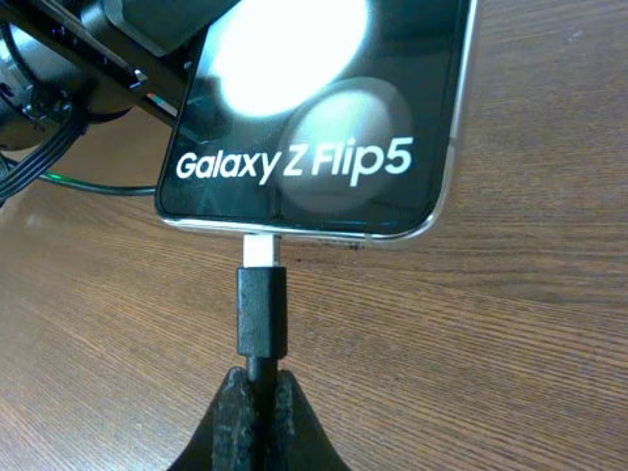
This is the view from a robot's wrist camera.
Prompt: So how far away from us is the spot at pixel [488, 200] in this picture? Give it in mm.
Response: I'd estimate 224 millimeters.

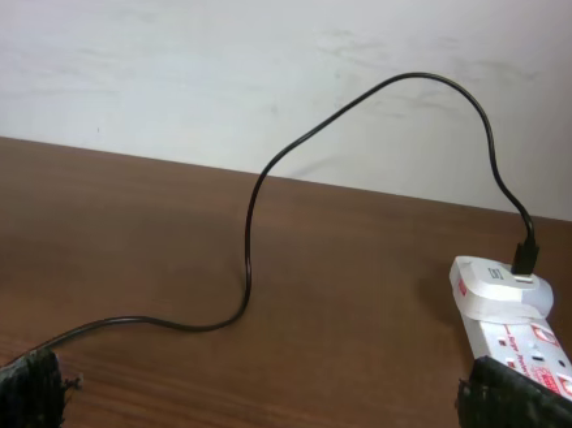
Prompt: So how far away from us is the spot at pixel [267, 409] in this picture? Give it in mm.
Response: I'd estimate 283 millimeters.

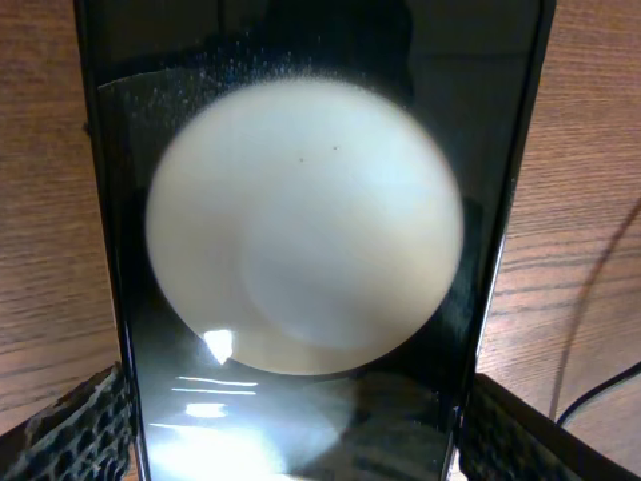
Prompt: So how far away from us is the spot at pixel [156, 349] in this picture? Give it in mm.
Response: I'd estimate 90 millimeters.

